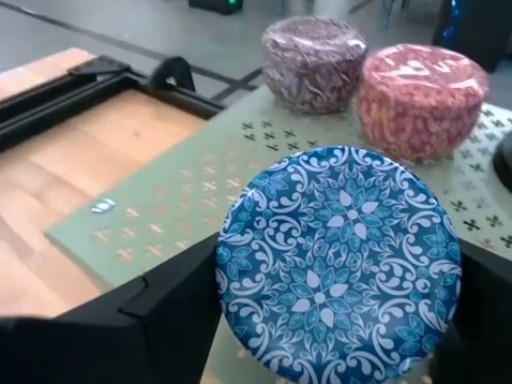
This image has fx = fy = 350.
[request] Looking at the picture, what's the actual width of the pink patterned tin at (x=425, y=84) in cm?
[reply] approximately 5.8 centimetres
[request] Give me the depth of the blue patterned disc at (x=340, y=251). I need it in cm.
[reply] approximately 8.7 centimetres
